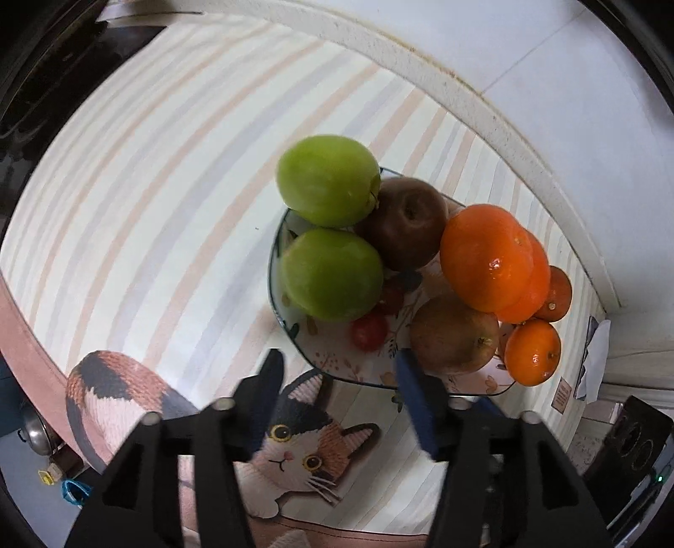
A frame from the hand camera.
As seen in the photo, which lies farther from the camera: the plate at [337, 371] or the green apple at [333, 274]? Tell me briefly.
The plate is further away.
What's the camera depth reading for the small red fruit at [370, 332] in millimeters? Tell me briefly.
Depth: 176 millimeters.
What's the distance between the green apple at [333, 274] and the small red fruit at [370, 332] in millimeters? Tell me briefly.
~65 millimeters
How far does the spot at [272, 253] lie from the point of view of this shot in millimeters? Tell me briefly.
It's roughly 151 millimeters from the lens.
How far away does the spot at [199, 334] sit from the point where this was shot in millimeters? Tell me briefly.
Around 161 millimeters.
